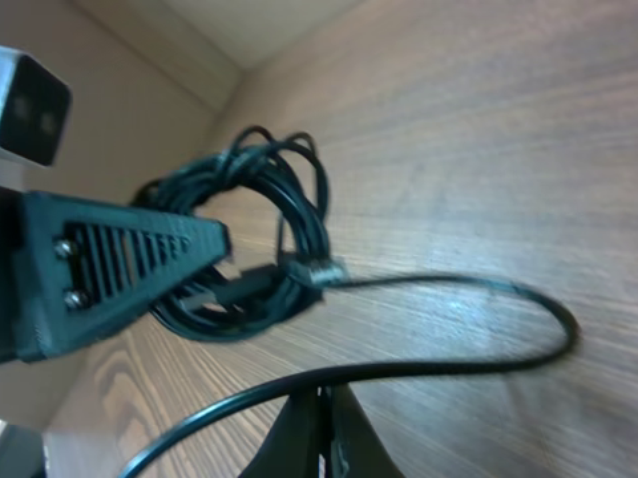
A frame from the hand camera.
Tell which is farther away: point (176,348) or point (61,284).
Point (176,348).
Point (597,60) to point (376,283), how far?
19.8 cm.
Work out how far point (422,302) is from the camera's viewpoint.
27.6 cm.
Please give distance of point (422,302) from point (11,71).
24.1 cm.
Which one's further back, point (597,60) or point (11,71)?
Point (597,60).
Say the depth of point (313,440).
6.7 cm.
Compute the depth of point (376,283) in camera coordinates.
30.6 cm.
